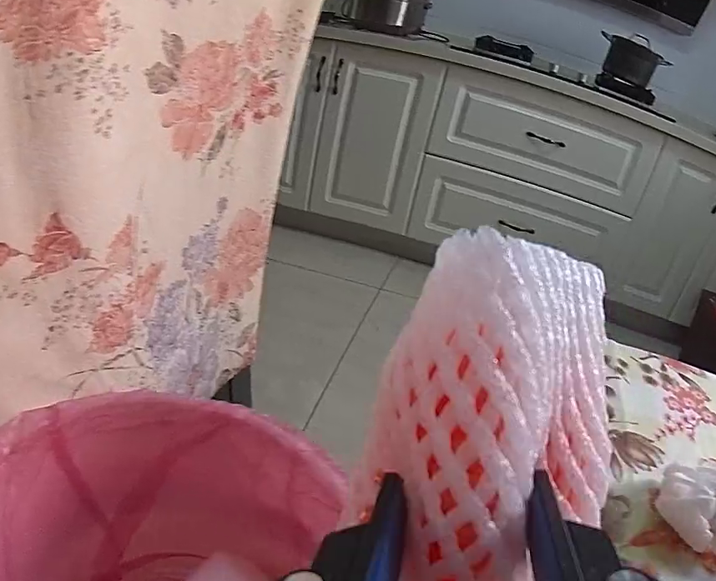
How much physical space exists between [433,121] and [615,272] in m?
0.83

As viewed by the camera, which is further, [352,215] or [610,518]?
[352,215]

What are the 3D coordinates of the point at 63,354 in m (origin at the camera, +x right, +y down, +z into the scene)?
(-0.229, 0.039, 0.348)

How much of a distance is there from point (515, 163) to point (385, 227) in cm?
52.4

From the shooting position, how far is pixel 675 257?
1.56 m

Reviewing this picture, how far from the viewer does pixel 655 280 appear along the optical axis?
63.95 inches

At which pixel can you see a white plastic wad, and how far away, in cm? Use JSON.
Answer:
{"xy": [712, 514], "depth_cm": 26.9}

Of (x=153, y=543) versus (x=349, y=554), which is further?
(x=153, y=543)

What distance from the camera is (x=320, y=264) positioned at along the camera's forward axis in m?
1.83

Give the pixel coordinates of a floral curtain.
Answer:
(11, 106)

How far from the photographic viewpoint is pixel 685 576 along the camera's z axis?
0.27m

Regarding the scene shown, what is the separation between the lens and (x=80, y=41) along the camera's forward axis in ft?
0.84

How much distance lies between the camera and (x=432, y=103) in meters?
1.62

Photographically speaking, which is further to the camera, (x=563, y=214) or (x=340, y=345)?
(x=563, y=214)

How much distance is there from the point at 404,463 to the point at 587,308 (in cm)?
6.9

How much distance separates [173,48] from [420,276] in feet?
5.01

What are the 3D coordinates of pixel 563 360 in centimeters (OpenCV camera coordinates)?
(5.1, 1.7, 12.1)

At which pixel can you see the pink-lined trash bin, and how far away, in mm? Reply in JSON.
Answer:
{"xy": [52, 481], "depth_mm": 256}

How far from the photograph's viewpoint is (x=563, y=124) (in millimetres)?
1512

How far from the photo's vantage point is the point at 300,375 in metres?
1.33
